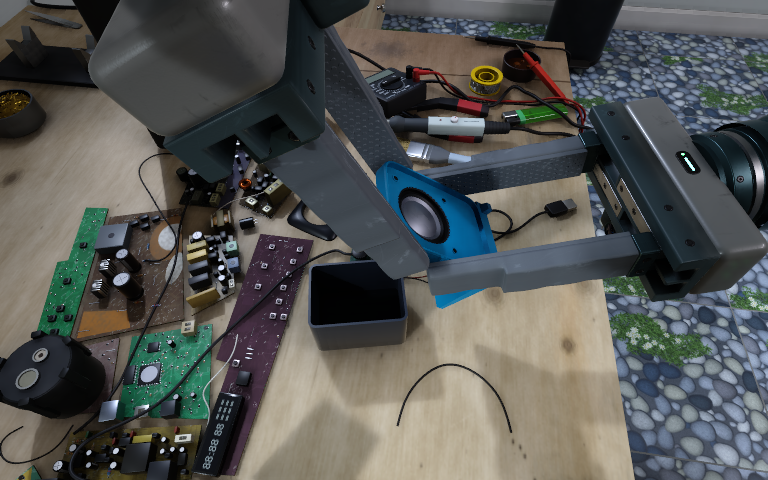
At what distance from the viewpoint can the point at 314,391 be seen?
14.05 inches

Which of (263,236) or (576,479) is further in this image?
(263,236)

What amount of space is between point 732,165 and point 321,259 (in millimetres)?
325

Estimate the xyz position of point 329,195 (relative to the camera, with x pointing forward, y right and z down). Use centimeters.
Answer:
(17.9, -2.3, -1.8)

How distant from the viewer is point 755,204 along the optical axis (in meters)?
0.249

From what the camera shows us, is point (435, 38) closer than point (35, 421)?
No

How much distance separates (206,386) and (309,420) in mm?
91

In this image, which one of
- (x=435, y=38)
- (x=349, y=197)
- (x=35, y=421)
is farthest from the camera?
(x=435, y=38)

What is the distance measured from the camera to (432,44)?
0.649m

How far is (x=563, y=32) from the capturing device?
1.700 meters

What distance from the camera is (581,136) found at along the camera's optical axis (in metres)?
0.296

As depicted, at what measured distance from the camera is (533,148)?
299 mm

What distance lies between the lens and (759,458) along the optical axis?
3.119ft

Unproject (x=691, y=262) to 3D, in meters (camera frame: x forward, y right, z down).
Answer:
(0.224, 0.159, 0.012)

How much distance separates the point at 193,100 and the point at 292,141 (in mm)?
39

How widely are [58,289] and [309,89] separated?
1.352 ft

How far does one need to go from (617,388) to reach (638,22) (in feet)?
6.948

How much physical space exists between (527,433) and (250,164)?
398 millimetres

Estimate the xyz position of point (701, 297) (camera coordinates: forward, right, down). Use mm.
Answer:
(1177, 862, 156)

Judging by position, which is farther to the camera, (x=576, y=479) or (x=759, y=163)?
(x=576, y=479)

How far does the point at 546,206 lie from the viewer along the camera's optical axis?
45.8cm

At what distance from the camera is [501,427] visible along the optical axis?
1.114ft

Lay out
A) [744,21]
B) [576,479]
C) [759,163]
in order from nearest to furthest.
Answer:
[759,163] → [576,479] → [744,21]
